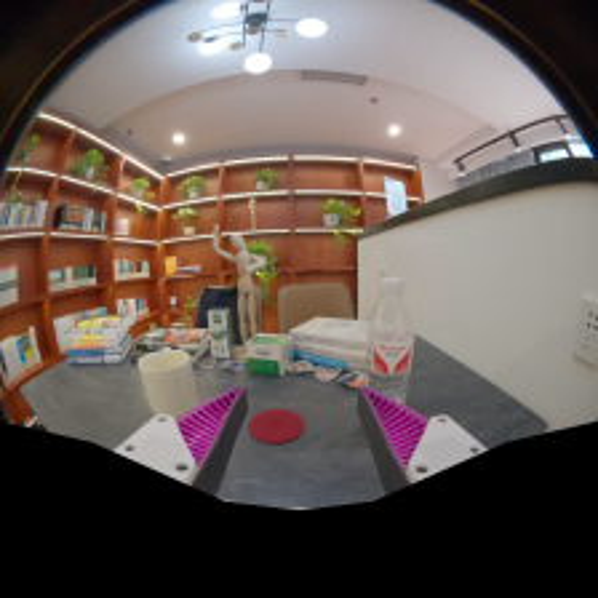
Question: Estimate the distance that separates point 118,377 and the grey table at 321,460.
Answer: 504 mm.

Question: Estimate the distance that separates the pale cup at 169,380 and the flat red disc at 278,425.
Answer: 178 mm.

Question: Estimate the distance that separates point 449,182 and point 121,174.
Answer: 3489 mm.

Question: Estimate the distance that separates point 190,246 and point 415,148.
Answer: 2833 mm.

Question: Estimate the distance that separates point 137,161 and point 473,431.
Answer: 2828 mm.

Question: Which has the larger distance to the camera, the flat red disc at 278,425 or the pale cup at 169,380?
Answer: The flat red disc.

